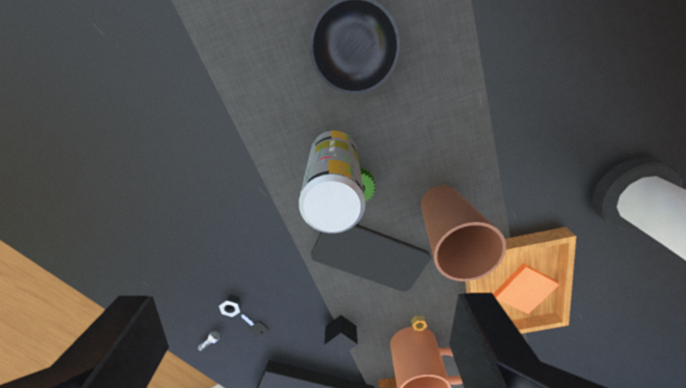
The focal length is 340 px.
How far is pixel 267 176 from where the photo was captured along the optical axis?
399 mm

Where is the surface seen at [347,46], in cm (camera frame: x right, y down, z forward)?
(0.5, -14.6, 33.4)

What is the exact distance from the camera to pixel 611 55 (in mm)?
344

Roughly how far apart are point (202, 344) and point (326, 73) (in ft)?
1.418

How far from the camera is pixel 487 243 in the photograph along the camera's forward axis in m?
0.348

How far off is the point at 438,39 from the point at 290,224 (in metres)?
0.268

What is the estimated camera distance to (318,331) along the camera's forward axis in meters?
0.511

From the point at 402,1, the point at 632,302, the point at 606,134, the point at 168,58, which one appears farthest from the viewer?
the point at 632,302

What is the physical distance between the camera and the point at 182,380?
1486 mm

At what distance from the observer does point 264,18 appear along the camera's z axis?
1.072 feet

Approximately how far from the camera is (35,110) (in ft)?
1.193

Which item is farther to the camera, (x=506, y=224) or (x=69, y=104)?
(x=506, y=224)

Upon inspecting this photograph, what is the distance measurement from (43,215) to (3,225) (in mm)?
57

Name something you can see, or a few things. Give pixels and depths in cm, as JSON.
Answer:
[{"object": "can", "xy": [333, 184], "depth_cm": 25.7}, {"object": "phone", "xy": [372, 256], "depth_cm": 44.1}, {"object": "key", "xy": [256, 326], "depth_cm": 50.2}, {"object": "nut", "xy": [228, 308], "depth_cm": 48.2}, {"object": "cube", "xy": [340, 335], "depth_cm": 46.8}, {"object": "bowl", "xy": [354, 44], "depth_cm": 33.4}]

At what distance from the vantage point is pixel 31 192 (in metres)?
0.405

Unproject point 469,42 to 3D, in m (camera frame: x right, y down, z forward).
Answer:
(0.127, -0.152, 0.338)

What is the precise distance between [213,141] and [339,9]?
0.193 metres

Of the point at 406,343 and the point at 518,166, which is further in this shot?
the point at 406,343
